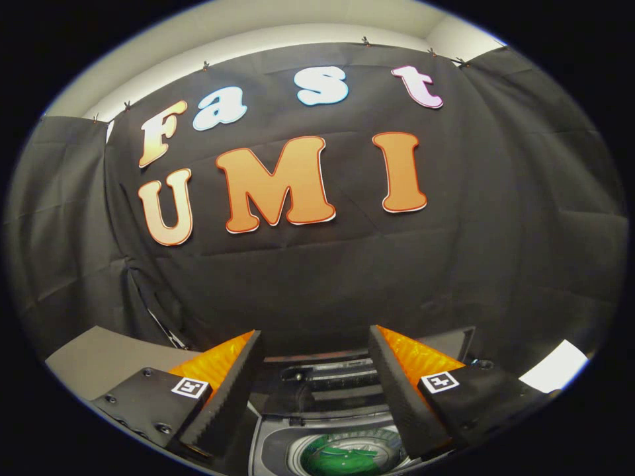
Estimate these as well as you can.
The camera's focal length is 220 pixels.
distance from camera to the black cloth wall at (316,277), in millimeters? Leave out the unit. 719
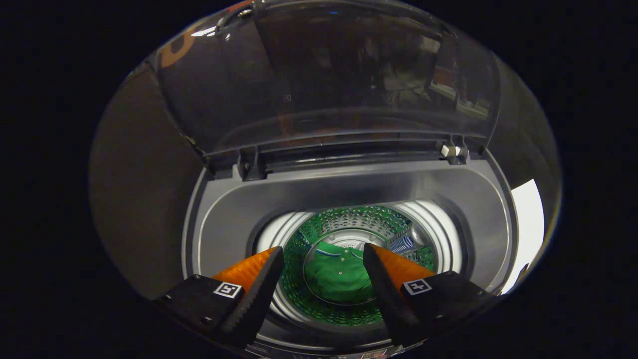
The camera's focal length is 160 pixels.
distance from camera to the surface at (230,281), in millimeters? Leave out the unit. 76
